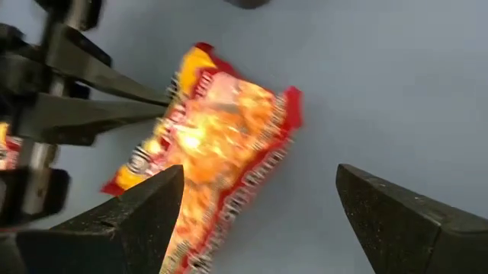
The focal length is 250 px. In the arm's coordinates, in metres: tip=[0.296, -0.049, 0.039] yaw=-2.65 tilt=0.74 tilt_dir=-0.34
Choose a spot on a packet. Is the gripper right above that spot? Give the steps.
Packet: at (222, 144)
Where the gripper would land: (299, 177)
Gap right in the picture ≈ -0.024 m
Gap up in the picture ≈ 0.016 m
Picture right, in the arm's axes = (cos(yaw), sin(yaw)) = (cos(-2.65), sin(-2.65)) = (-0.882, -0.472)
Picture up, in the arm's axes = (-sin(yaw), cos(yaw)) = (0.472, -0.882)
Move = gap right × picture right + gap up × picture up = -0.024 × (-0.882, -0.472) + 0.016 × (0.472, -0.882) = (0.029, -0.003) m
Goal = tip + move = (0.296, -0.049) + (0.029, -0.003) = (0.325, -0.052) m
Distance to move = √(0.029² + (-0.003)²) = 0.029 m
Lined up (within 0.02 m)? 0.029 ≥ 0.02, so no
